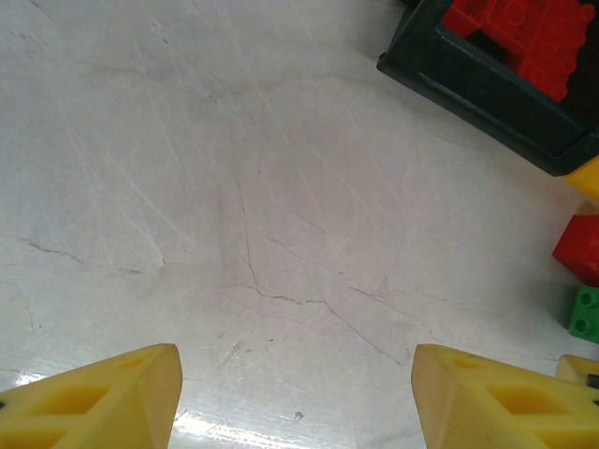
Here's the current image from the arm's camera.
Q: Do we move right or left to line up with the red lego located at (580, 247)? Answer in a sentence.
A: That's right.
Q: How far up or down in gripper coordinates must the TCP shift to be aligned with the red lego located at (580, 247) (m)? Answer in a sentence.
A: The gripper's vertical error to the red lego located at (580, 247), expressed in its own frame, is 0.037 meters down.
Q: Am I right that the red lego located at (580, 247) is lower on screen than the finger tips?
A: No.
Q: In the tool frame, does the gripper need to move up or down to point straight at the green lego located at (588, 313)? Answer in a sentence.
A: For pointing at the green lego located at (588, 313), the required vertical shift in the gripper's frame is down.
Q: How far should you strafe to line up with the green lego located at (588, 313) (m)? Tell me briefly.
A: Just about 0.179 meters right.
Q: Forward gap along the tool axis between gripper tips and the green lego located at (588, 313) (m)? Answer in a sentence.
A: The green lego located at (588, 313) is 0.107 meters ahead.
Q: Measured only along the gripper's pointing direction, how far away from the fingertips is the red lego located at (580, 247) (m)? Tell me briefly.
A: Looks like 0.126 meters.
